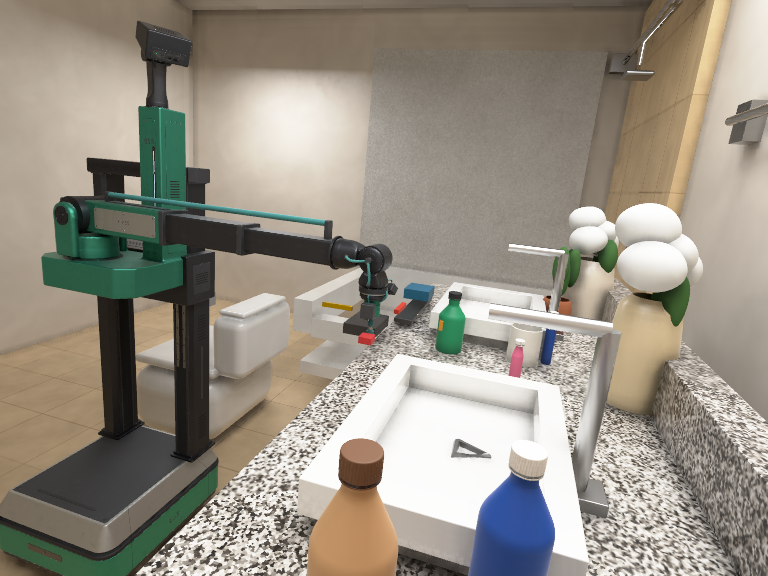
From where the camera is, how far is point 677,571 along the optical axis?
0.56 m

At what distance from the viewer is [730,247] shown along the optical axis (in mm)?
1474

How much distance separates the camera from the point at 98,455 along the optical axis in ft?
5.60

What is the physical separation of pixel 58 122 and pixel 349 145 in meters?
2.10

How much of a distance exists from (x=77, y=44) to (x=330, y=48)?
1829 mm

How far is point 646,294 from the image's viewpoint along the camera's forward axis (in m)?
0.99

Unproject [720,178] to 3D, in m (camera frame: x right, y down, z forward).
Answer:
(1.204, -0.392, 1.635)

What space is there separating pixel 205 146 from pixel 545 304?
152.58 inches

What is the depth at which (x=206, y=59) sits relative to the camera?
164.35 inches

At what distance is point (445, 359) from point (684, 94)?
1.76 m

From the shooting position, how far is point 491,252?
3667 mm

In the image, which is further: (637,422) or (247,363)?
(247,363)

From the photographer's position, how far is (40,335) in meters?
3.23

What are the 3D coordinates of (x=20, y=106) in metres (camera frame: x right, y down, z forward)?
(-2.290, -1.143, 2.878)

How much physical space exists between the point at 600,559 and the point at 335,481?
13.45 inches

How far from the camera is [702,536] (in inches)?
24.34

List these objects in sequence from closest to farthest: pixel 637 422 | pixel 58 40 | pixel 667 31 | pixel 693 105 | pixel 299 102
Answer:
pixel 637 422 < pixel 693 105 < pixel 667 31 < pixel 58 40 < pixel 299 102

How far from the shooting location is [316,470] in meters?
0.55

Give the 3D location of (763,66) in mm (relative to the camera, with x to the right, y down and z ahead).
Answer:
(1202, -701, 1447)

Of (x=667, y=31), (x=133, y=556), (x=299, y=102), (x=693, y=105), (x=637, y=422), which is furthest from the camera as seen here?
(x=299, y=102)

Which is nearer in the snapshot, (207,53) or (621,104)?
(621,104)

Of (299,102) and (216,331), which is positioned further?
(299,102)

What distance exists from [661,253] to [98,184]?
1.72 meters
